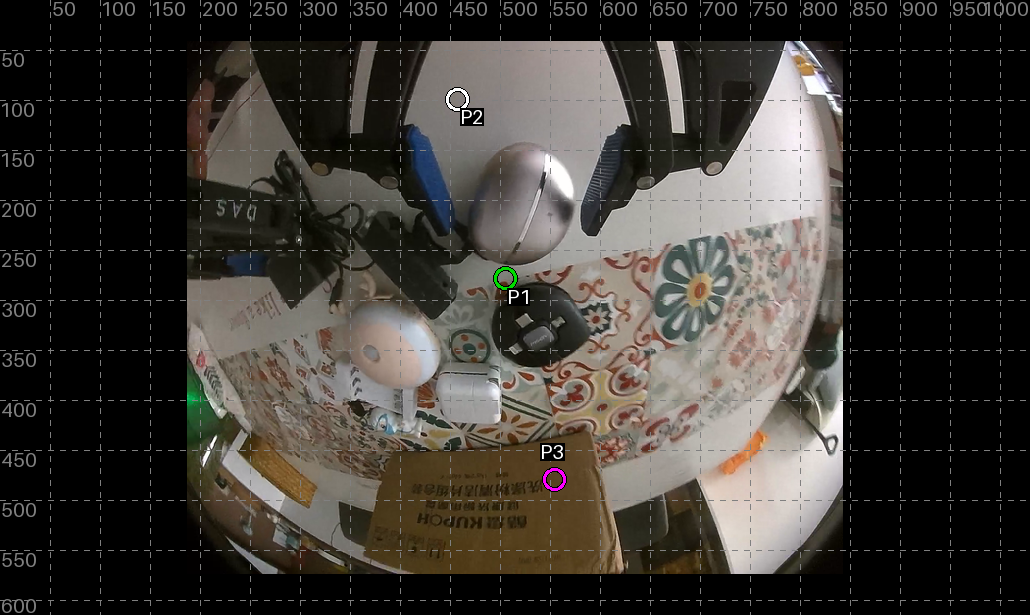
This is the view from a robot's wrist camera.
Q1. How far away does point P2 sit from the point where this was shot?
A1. The photo places point P2 at a depth of 109 millimeters.

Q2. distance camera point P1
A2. The z-distance from the camera to point P1 is 154 millimeters.

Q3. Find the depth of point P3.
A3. From the viewpoint of this photo, point P3 is 177 millimeters away.

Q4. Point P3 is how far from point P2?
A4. As the crow flies, point P2 to point P3 is 289 millimeters.

